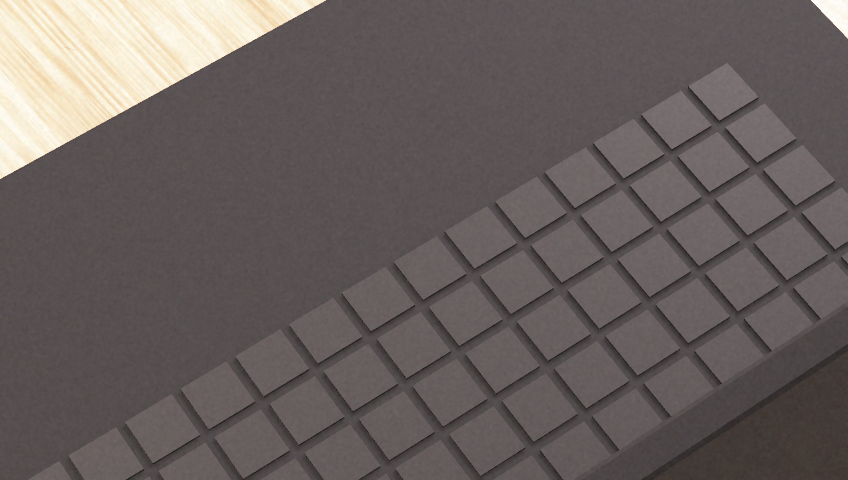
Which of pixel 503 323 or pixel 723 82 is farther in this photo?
pixel 723 82

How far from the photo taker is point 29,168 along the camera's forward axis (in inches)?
26.26

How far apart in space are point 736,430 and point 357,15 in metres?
0.324

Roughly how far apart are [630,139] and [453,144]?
5.6 cm

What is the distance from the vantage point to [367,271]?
64.8cm

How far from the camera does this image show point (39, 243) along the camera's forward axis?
0.653 m

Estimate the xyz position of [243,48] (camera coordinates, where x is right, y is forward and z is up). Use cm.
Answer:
(-5.9, 69.0, 6.2)

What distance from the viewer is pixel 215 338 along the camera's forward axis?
0.637 m

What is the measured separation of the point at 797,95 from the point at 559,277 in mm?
103

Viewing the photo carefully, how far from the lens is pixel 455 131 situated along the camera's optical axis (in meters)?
0.674

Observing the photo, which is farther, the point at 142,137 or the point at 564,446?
the point at 142,137

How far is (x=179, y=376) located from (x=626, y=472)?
0.867 ft

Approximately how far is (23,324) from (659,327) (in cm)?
19.1

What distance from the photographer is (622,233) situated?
654 millimetres

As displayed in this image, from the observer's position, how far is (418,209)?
65.9 cm

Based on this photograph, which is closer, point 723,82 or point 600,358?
point 600,358

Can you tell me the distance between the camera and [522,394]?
0.626 metres

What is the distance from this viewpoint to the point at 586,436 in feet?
2.033

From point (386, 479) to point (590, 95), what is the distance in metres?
0.148

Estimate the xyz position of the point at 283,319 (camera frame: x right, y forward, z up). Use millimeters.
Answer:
(-42, 640, -24)

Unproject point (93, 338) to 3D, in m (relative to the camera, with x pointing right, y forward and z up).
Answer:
(-0.099, 0.637, -0.030)
